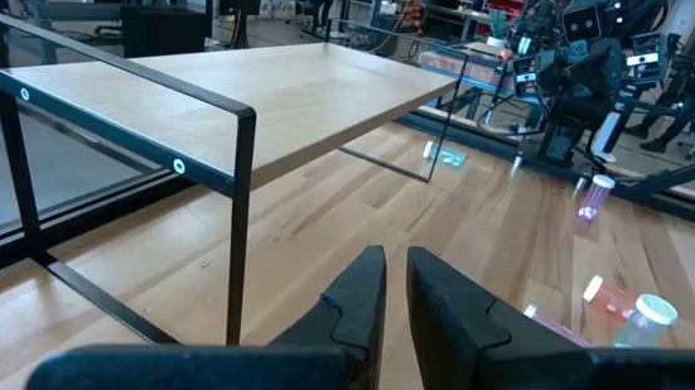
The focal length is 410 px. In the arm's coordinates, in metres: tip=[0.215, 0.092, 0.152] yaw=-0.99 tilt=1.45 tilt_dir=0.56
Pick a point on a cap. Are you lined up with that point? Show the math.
Cap: at (655, 307)
Spot straight below the gripper: below the image
Error right in the image ≈ 0.237 m
Error up in the image ≈ 0.151 m
Image right, in the arm's axes = (cos(yaw), sin(yaw)) = (cos(-0.99), sin(-0.99)) = (0.549, -0.836)
Image up, in the arm's axes = (-sin(yaw), cos(yaw)) = (0.836, 0.549)
Move = error right × image right + error up × image up = 0.237 × (0.549, -0.836) + 0.151 × (0.836, 0.549) = (0.256, -0.115) m
Goal = tip + move = (0.215, 0.092) + (0.256, -0.115) = (0.471, -0.023) m
Length of the move = √(0.256² + (-0.115)²) = 0.281 m
Lined up (within 0.02 m)? 0.281 ≥ 0.02, so no
